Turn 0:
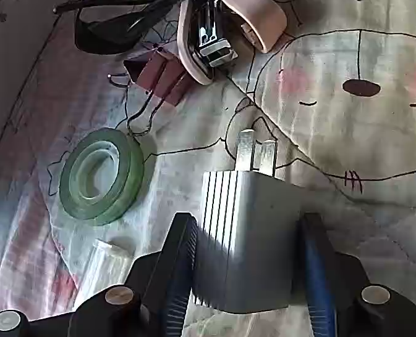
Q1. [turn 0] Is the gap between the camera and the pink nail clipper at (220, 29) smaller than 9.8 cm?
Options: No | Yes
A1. No

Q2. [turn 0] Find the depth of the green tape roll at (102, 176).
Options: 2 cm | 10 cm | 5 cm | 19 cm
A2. 19 cm

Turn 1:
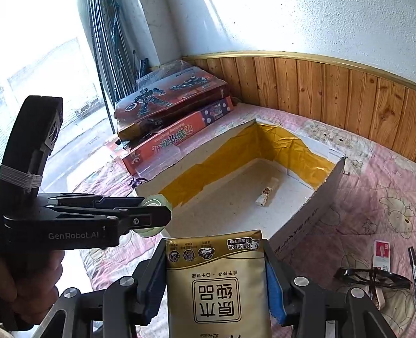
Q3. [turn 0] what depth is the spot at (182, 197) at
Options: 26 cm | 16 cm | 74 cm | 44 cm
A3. 16 cm

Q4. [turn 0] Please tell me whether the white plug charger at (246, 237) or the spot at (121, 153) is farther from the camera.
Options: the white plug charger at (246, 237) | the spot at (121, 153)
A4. the spot at (121, 153)

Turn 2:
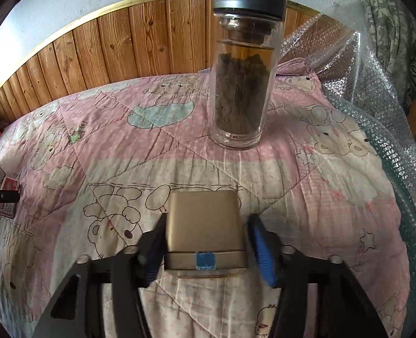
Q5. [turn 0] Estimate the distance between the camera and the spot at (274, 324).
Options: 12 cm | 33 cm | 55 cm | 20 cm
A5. 12 cm

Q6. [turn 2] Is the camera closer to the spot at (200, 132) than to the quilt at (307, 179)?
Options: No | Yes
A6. No

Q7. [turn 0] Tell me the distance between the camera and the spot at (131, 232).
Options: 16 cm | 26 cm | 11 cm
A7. 16 cm

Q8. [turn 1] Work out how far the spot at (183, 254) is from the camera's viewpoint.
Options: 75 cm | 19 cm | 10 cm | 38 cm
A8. 10 cm

